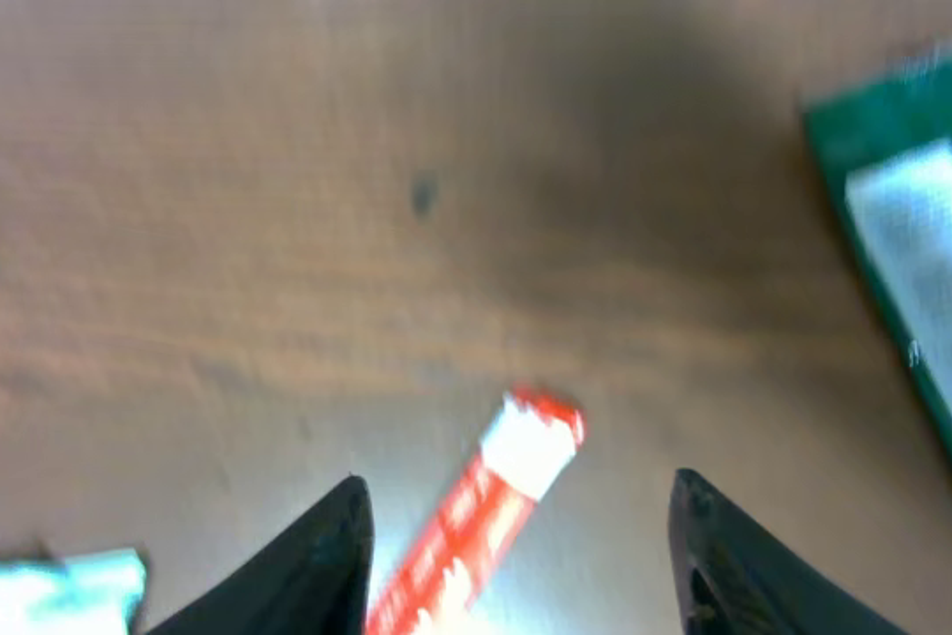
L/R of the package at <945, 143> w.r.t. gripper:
Right
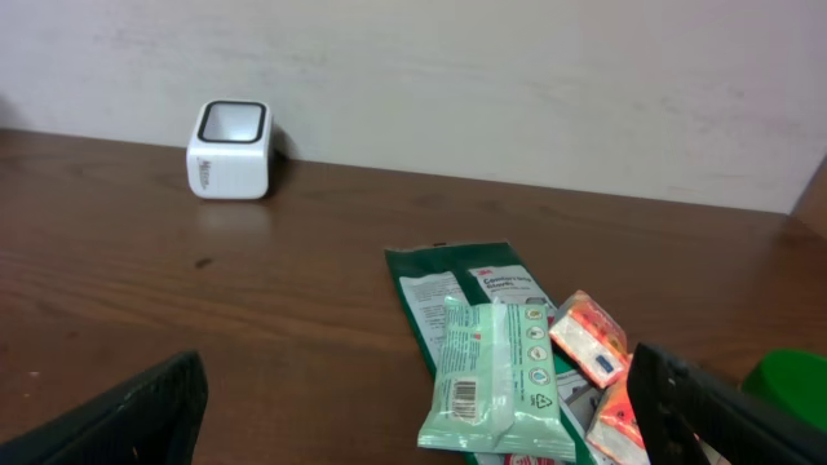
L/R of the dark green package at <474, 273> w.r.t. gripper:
Right
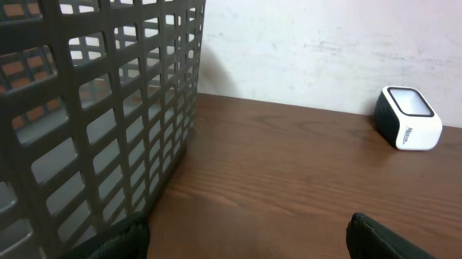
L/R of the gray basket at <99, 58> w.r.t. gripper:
Left
